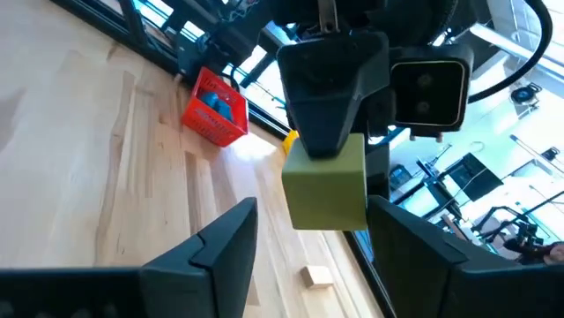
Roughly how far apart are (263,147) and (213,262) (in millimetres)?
609

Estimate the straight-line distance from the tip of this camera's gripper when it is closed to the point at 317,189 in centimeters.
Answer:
0.7

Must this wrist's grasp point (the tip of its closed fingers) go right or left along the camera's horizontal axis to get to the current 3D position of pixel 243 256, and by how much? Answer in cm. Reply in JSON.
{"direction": "left", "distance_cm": 2.3}

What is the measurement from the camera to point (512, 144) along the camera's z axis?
3615mm

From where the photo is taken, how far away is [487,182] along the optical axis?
124.90 inches

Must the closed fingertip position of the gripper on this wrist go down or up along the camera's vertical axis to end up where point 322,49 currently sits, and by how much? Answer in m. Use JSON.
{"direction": "up", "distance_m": 0.080}

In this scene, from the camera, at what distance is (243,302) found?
8.6cm

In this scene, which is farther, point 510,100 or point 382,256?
point 510,100

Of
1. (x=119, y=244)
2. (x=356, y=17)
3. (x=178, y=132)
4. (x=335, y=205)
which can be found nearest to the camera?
(x=335, y=205)

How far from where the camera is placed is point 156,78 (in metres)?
0.522

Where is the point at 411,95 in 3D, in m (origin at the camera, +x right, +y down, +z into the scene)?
(0.085, -0.043, 0.194)

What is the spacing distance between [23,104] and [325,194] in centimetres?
34.1

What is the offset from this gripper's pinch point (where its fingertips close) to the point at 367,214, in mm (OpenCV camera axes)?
(20, 2, 1)

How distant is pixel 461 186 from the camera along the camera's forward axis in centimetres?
328.2

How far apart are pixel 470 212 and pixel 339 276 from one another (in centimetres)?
354.8

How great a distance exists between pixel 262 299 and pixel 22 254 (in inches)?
9.34

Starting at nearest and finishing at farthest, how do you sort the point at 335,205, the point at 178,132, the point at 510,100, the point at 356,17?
the point at 335,205 < the point at 356,17 < the point at 178,132 < the point at 510,100

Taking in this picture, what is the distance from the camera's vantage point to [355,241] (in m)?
0.651

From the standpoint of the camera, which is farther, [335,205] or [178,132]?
[178,132]

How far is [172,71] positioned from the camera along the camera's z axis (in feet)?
1.873

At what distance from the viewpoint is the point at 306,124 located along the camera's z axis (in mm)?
128

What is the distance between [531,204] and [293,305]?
4060mm

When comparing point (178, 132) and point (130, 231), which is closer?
point (130, 231)

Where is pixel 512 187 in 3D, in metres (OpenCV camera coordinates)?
(2.717, 0.337, 3.422)

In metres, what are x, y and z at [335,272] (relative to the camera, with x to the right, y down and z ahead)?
(0.087, 0.206, 0.522)

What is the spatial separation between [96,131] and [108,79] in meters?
0.123

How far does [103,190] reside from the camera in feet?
0.948
